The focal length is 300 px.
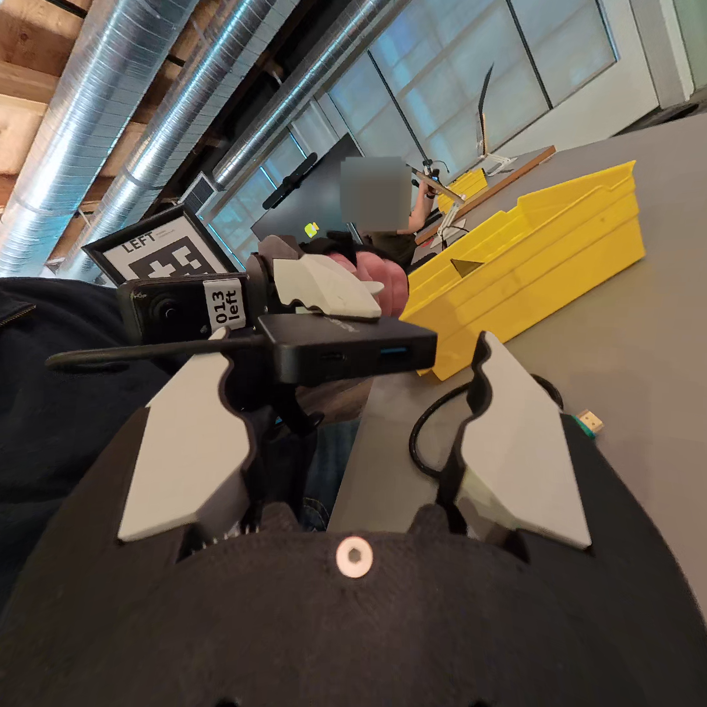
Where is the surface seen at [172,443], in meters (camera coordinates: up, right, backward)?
(-0.022, -0.045, -0.073)

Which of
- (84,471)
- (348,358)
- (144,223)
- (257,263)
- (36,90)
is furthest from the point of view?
(36,90)

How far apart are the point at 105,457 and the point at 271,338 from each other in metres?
0.05

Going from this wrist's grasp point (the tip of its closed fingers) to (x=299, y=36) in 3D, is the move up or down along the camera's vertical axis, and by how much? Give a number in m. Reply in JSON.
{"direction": "up", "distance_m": 3.887}

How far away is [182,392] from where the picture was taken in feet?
0.29

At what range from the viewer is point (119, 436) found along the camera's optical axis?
2.95 inches

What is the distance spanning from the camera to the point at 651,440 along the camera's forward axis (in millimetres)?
184

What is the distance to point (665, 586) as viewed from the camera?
5.0cm

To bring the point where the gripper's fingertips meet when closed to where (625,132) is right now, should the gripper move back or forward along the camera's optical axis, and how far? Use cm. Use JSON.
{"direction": "forward", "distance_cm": 359.1}

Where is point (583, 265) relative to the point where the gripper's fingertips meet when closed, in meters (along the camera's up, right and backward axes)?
(0.083, 0.257, -0.179)

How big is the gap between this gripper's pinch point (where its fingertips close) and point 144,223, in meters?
0.79

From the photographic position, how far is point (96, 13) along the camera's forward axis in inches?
77.24

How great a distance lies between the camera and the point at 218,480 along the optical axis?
2.56 inches

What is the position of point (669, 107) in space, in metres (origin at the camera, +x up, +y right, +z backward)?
(2.878, 3.697, -3.473)

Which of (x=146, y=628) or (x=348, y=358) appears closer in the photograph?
(x=146, y=628)

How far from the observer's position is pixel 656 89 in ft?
11.56

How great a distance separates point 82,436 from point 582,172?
1175 millimetres

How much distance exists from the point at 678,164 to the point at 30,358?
2.966 feet

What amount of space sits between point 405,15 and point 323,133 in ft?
5.36

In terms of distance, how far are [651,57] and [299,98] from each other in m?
4.13

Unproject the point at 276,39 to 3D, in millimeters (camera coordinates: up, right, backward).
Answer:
(3391, -829, -3204)

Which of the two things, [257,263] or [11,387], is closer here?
[257,263]

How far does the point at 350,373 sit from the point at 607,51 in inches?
228.68

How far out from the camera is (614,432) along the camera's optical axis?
202mm

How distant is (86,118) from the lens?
2342 mm

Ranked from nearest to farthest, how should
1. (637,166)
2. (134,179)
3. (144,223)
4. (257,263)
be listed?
(257,263), (637,166), (144,223), (134,179)
